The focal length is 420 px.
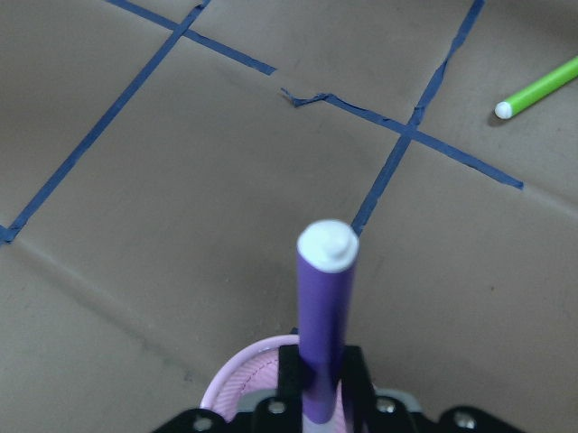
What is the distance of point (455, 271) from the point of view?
31.7 cm

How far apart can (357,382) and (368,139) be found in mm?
262

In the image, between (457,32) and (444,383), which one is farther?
(457,32)

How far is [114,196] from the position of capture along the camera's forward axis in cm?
34.5

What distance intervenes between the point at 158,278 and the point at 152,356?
5.7 centimetres

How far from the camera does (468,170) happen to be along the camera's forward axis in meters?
0.35

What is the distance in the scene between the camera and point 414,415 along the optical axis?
0.383ft

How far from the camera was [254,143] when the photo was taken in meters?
0.36

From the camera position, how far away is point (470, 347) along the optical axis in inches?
11.68

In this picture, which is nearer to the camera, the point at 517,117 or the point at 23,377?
the point at 23,377

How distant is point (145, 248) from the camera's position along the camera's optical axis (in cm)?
32.9

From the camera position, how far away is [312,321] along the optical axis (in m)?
0.12

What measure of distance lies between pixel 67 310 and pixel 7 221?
96 millimetres

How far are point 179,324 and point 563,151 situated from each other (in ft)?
1.12

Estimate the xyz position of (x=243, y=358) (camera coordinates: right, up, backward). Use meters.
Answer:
(-0.025, -0.071, -0.208)

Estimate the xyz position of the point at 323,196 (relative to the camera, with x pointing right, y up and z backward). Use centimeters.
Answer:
(2.5, 1.6, -34.1)

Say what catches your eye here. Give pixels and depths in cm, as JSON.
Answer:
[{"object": "purple pen", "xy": [323, 316], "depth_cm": 11.9}]

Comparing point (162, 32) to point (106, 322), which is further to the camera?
point (162, 32)
